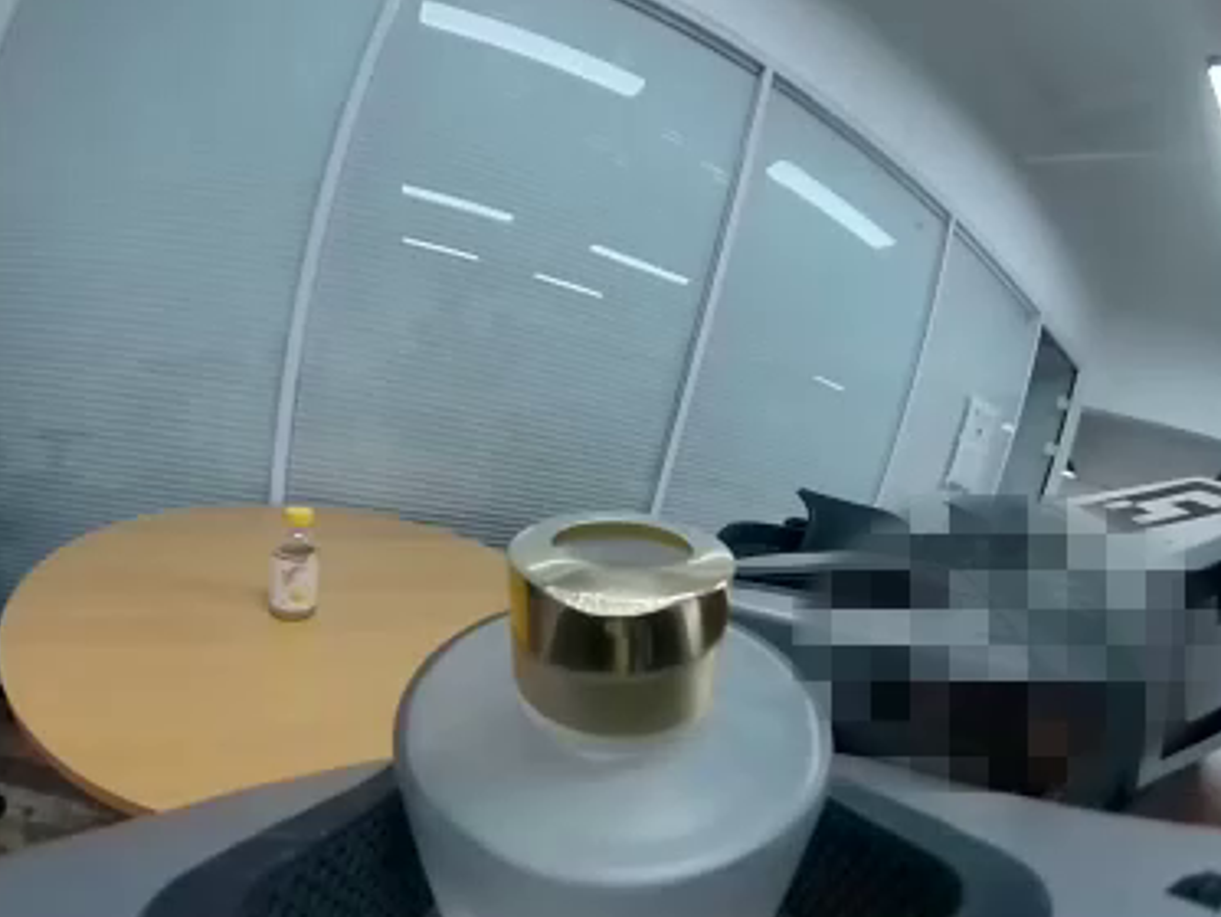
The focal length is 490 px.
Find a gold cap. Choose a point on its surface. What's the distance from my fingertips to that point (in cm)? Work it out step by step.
Where the fingertips would meet: at (641, 746), depth ≈ 11.0 cm
Gold cap: at (613, 600), depth ≈ 5.0 cm
Forward = object depth - fingertip depth = 5.0 - 11.0 = -6.0 cm
Right of the fingertips ≈ -0.7 cm
Down from the fingertips ≈ -4.5 cm
Straight-line distance = √(forward² + right² + down²) = √((-6.0)² + (-0.7)² + (-4.5)²) = 7.5 cm
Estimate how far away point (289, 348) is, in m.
1.054
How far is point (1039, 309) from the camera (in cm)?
214.8
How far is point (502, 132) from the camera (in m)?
1.072
